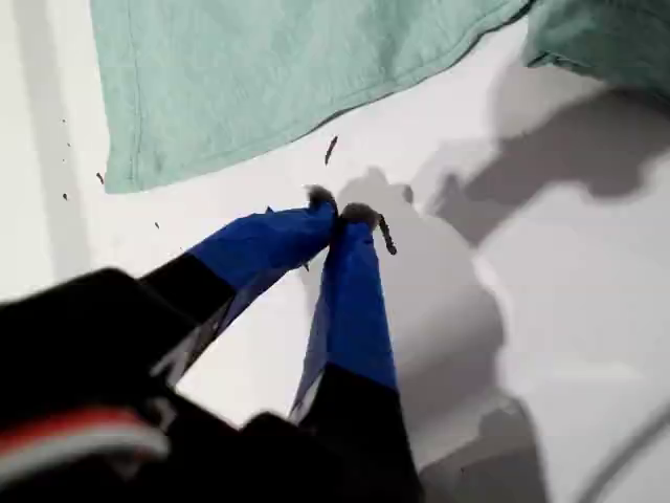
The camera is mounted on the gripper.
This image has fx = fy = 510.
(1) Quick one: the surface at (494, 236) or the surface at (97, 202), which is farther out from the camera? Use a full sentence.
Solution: Of the surface at (97, 202) and the surface at (494, 236), the one farther from the camera is the surface at (97, 202).
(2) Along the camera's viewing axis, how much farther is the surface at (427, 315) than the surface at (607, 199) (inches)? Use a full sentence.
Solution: The range offset of the surface at (427, 315) beyond the surface at (607, 199) is 1.2 inches.
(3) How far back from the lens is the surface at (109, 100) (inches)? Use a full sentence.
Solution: Looking through the camera, the surface at (109, 100) is about 9.8 inches away.
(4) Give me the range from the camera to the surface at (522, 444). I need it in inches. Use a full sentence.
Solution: Along the camera's viewing axis, the surface at (522, 444) is 6.8 inches out.
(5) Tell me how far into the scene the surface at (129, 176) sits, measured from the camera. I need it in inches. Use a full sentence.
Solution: From the viewpoint of this photo, the surface at (129, 176) is 9.8 inches away.
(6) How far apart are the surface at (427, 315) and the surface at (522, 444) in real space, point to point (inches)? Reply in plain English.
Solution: Straight-line distance, the surface at (427, 315) to the surface at (522, 444): 2.0 inches.
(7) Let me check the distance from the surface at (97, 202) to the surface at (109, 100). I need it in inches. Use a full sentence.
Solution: The vector from the surface at (97, 202) to the surface at (109, 100) has a length of 2.0 inches.
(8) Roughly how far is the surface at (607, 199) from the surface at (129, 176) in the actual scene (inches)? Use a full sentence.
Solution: The surface at (607, 199) and the surface at (129, 176) sit about 8.0 inches from each other.
